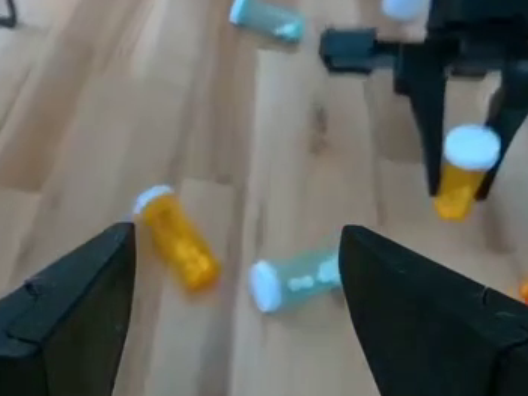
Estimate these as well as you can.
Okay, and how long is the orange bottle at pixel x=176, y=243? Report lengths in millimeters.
Around 69 millimeters.
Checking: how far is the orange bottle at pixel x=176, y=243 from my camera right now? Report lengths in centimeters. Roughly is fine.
Around 29 centimeters.
